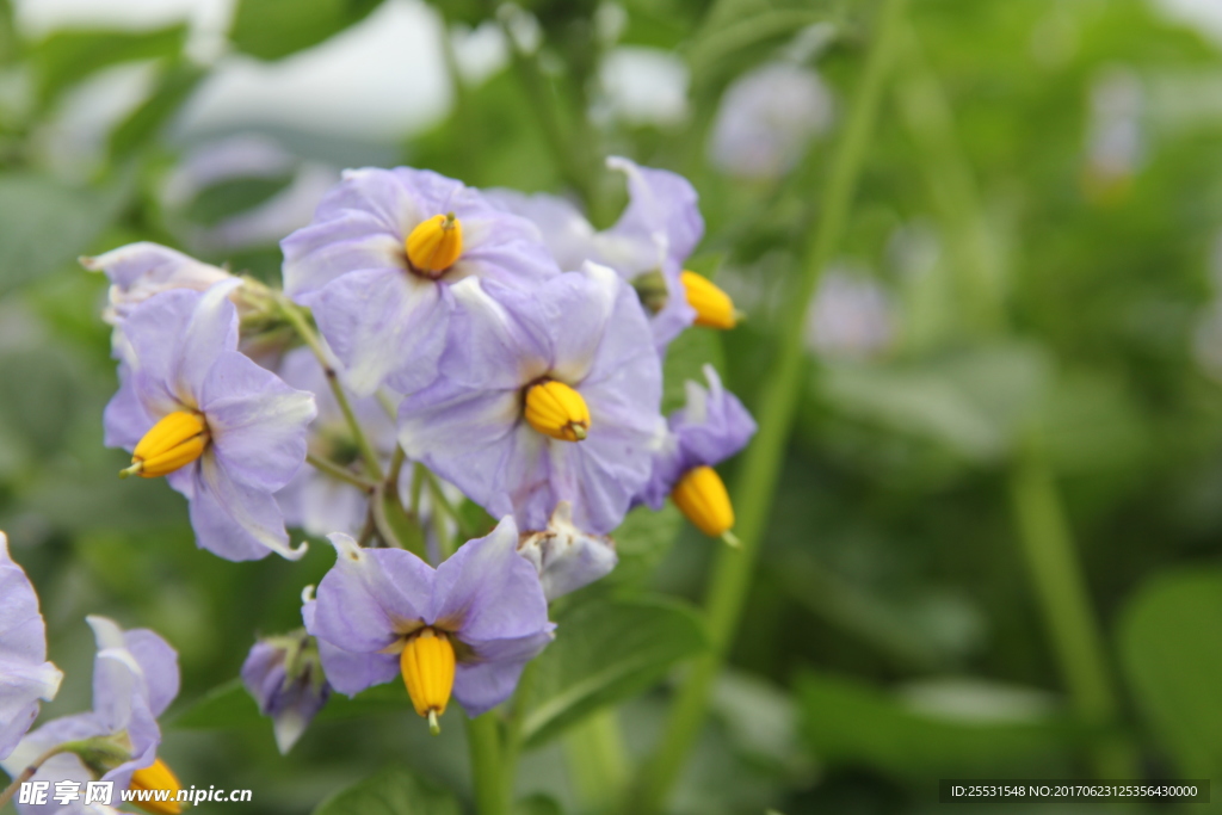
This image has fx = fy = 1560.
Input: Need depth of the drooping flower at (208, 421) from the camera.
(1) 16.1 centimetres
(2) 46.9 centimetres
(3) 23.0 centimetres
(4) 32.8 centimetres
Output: (1)
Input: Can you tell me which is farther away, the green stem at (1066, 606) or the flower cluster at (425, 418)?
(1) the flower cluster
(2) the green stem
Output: (2)
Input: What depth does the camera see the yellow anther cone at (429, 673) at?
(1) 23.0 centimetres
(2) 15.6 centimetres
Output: (2)
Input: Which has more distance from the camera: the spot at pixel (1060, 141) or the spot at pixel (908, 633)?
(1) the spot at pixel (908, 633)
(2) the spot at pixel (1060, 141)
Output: (2)
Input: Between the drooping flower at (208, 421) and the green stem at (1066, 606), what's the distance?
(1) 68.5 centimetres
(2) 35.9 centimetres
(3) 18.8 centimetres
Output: (3)
